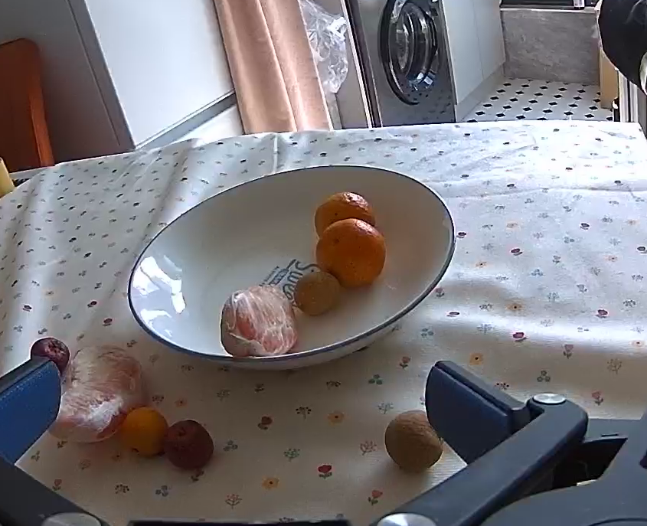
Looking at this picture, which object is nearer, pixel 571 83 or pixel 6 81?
pixel 6 81

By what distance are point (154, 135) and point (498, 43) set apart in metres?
2.030

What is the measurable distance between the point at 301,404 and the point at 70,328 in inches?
7.89

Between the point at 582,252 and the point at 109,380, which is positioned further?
the point at 582,252

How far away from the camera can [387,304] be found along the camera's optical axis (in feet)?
1.106

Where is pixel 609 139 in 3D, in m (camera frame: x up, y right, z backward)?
(0.109, 0.270, -0.478)

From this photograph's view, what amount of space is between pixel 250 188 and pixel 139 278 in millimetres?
121

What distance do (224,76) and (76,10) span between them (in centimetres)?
42.0

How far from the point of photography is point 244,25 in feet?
4.228

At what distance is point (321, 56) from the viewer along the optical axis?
1553 mm

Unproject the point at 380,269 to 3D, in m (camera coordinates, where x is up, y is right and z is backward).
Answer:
(-0.004, 0.035, -0.353)

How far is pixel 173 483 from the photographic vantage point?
0.869 feet

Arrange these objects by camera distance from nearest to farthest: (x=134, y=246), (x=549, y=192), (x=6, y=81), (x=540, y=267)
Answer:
(x=540, y=267) → (x=549, y=192) → (x=134, y=246) → (x=6, y=81)

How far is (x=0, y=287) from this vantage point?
1.487 ft

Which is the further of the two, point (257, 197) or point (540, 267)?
point (257, 197)

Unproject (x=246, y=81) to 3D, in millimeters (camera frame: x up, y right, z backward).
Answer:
(444, -183, -1342)

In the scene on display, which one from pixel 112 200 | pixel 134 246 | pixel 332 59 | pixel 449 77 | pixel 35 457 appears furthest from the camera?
pixel 449 77

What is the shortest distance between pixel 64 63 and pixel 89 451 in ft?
3.537

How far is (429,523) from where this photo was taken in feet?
0.200

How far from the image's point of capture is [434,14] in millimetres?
2018

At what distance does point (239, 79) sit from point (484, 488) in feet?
4.504

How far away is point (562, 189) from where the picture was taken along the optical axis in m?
0.412

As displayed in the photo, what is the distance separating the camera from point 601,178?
417 mm
